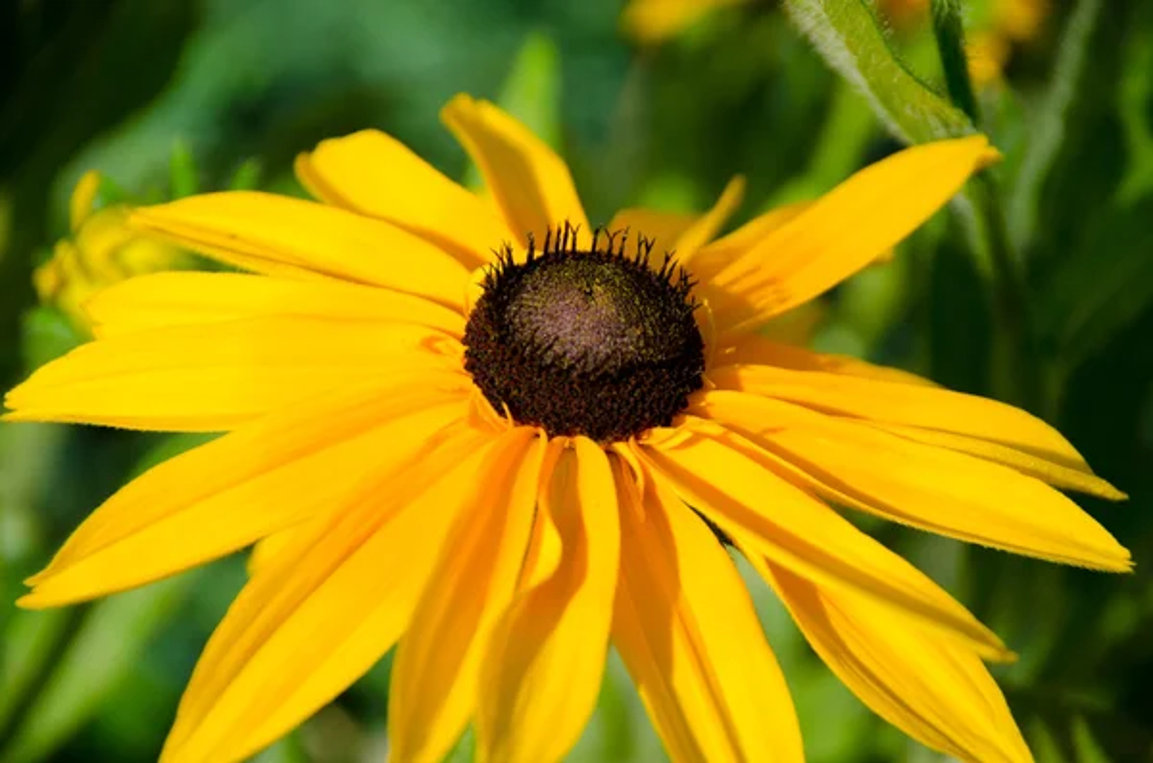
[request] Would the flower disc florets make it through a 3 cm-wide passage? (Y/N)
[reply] Y.
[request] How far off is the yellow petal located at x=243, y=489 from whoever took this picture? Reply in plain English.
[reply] The range from the camera to the yellow petal located at x=243, y=489 is 17 cm.
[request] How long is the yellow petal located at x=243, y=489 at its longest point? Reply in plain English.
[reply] Based on the photo, the length of the yellow petal located at x=243, y=489 is estimated at 4 cm.
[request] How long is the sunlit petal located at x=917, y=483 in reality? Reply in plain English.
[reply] The true length of the sunlit petal located at x=917, y=483, not its pixel size, is 4 cm.
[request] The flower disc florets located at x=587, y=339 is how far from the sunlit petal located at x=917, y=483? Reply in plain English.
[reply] The Euclidean distance from the sunlit petal located at x=917, y=483 to the flower disc florets located at x=587, y=339 measures 3 cm.
